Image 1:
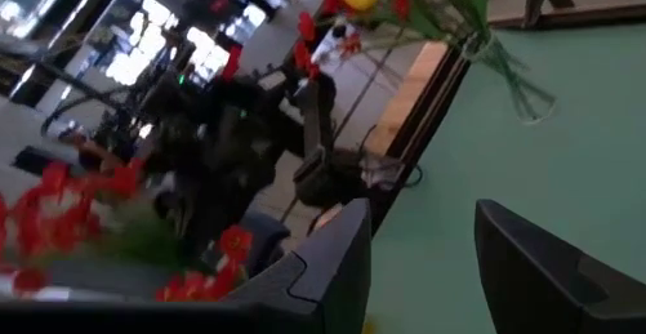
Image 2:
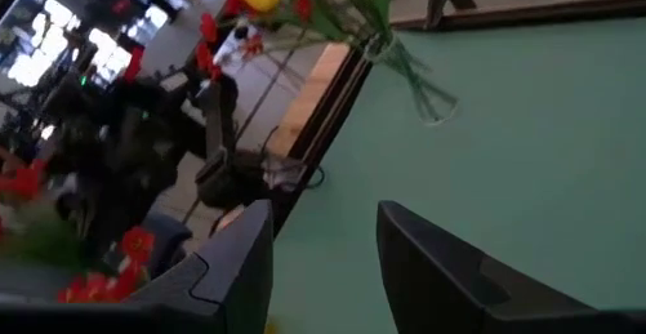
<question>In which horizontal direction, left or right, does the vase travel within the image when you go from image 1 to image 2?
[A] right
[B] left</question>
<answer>B</answer>
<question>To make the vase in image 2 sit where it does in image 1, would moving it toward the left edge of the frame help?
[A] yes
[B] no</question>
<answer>B</answer>
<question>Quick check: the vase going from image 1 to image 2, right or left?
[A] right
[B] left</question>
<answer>B</answer>
